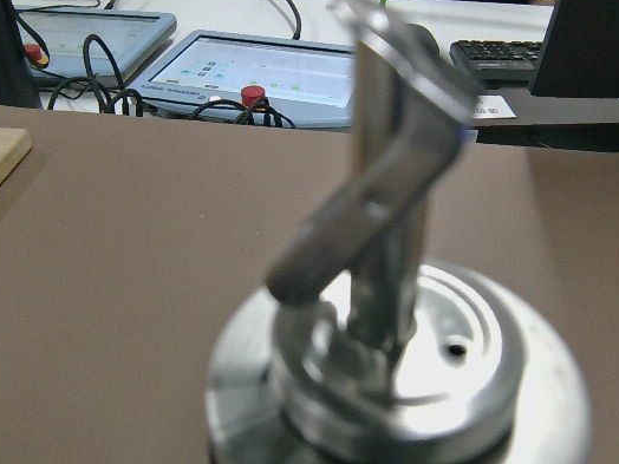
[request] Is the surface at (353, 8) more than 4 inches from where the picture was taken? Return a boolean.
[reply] True
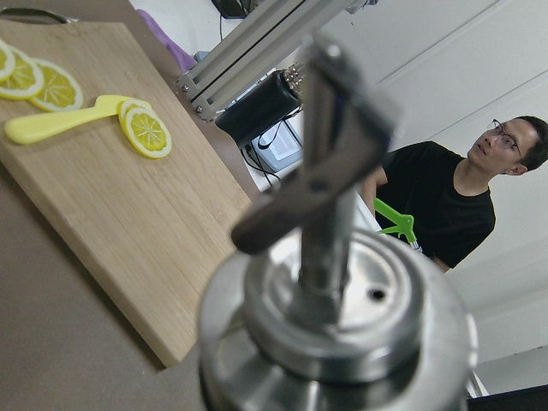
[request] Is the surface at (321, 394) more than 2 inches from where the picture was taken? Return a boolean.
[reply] True
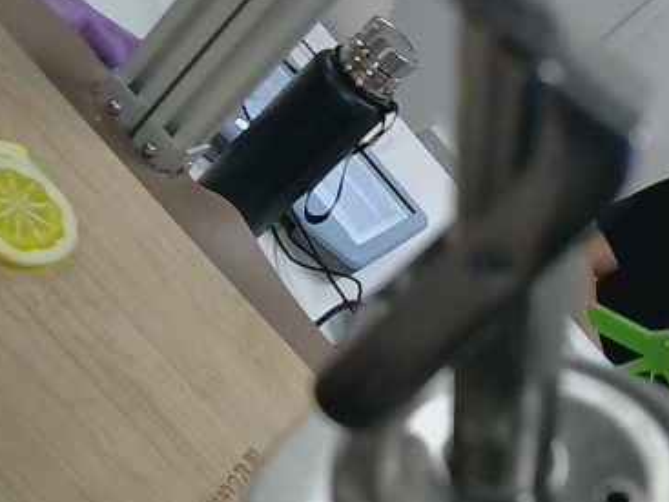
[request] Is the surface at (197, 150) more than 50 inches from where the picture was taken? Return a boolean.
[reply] False
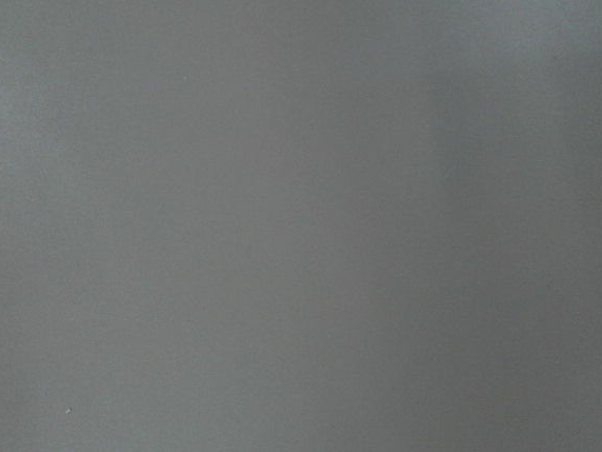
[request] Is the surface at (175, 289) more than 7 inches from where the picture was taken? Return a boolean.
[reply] True
